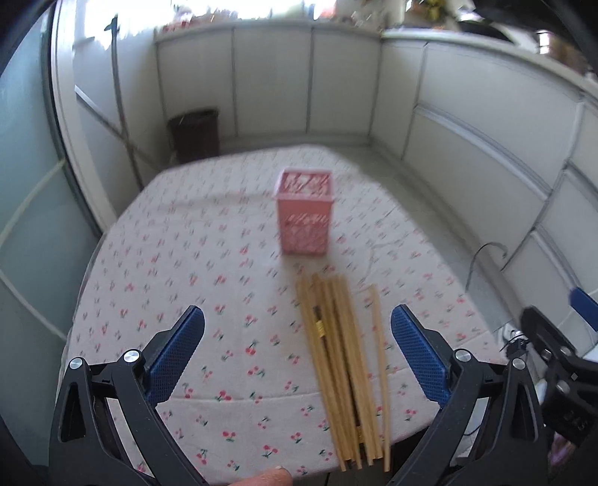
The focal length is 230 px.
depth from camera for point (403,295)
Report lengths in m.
0.263
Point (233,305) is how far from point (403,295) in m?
0.205
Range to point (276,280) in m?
0.278
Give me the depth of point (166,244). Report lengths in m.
0.312
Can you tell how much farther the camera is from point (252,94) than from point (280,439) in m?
0.865
